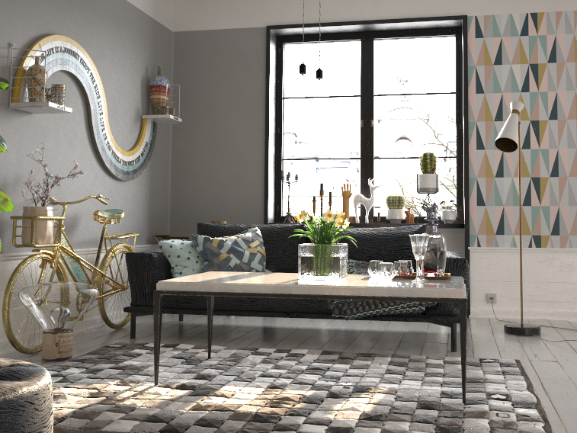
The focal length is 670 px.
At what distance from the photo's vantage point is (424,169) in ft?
19.2

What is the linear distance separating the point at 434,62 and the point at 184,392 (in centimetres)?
3529

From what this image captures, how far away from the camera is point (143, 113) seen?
591 centimetres

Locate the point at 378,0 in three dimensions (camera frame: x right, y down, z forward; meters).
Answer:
(0.81, -1.96, 5.98)

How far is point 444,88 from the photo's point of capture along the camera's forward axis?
118 feet

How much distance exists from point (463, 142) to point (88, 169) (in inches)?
126

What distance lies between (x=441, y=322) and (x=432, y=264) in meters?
0.87

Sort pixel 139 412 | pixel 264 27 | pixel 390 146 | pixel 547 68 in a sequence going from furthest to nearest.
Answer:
pixel 390 146
pixel 264 27
pixel 547 68
pixel 139 412

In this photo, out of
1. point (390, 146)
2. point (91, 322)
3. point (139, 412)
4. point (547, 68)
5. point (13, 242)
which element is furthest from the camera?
point (390, 146)

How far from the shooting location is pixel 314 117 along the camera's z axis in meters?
37.8

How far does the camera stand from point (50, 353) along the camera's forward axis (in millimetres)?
3936

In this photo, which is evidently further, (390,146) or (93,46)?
(390,146)

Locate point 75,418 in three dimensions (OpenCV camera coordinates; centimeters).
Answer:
(-83, 79, 274)

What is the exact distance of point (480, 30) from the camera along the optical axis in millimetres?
5751

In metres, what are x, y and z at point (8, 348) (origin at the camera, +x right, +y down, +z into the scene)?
(-1.68, 0.79, 4.22)

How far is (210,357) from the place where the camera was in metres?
3.95

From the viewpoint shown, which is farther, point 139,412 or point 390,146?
point 390,146

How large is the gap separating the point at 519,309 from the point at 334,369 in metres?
2.65

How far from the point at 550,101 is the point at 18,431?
5005 millimetres

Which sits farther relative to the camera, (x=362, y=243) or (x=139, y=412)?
(x=362, y=243)

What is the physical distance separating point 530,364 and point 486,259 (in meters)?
2.00

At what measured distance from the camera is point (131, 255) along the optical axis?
4727 millimetres

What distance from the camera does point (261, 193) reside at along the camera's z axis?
6225 millimetres
